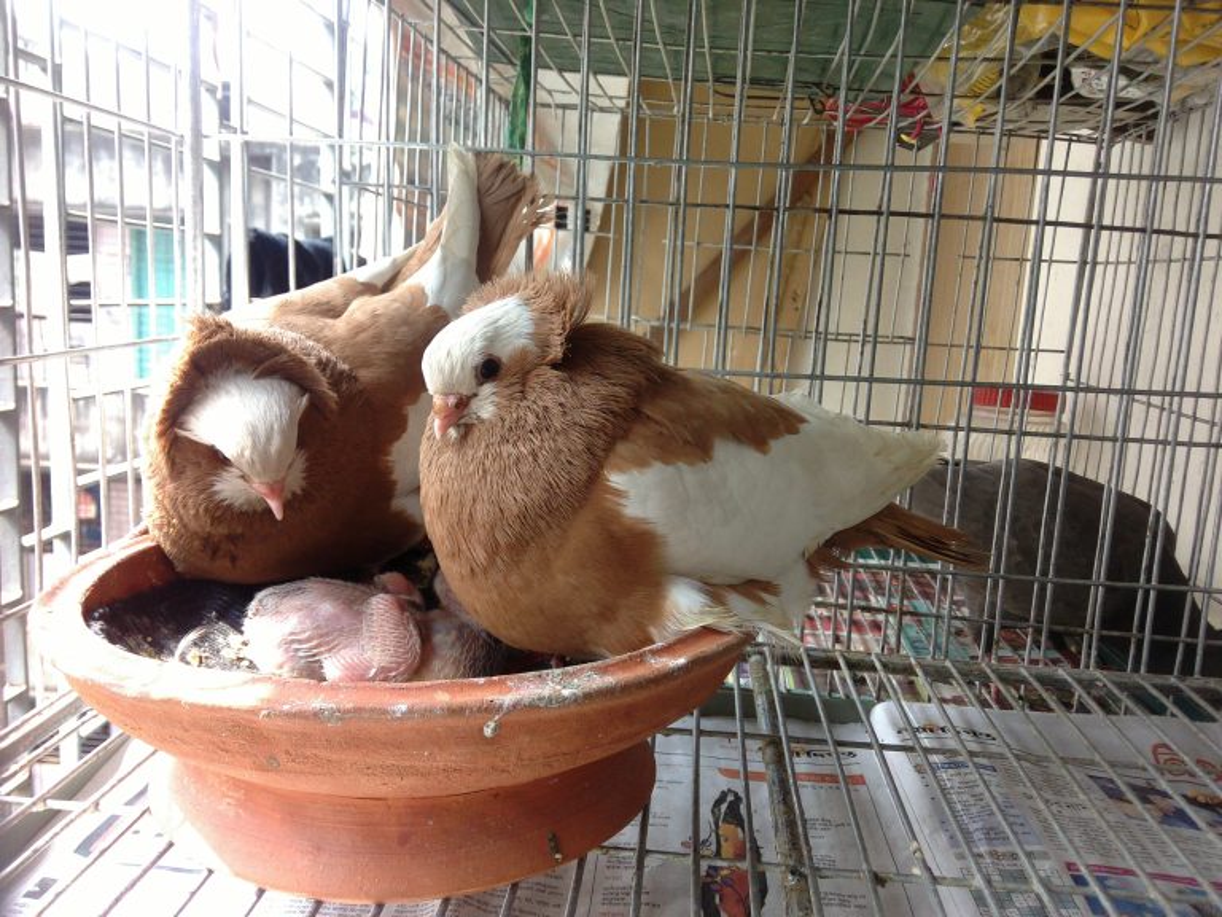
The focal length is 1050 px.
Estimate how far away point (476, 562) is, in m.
0.489
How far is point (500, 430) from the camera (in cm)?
48.8
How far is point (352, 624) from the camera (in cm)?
50.7
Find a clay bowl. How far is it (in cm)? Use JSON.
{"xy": [382, 753], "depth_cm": 39.5}
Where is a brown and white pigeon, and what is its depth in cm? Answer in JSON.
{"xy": [640, 484], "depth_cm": 47.4}
